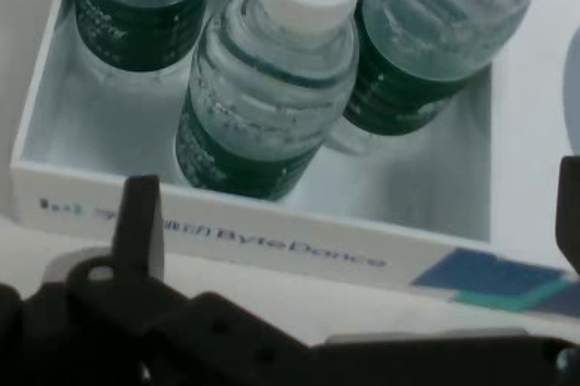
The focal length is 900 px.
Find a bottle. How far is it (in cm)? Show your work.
Pixel: (278, 52)
Edge pixels: (199, 41), (353, 76)
Span in the image = √((353 − 199)² + (76 − 41)²) = 158 px
Actual span ≈ 5.5 cm
Distance = focal length × actual span ÷ span in the image = 900 × 5.5 ÷ 158 = 31.3 cm
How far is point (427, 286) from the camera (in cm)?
40.7
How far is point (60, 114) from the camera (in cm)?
43.3
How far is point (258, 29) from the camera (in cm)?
28.6
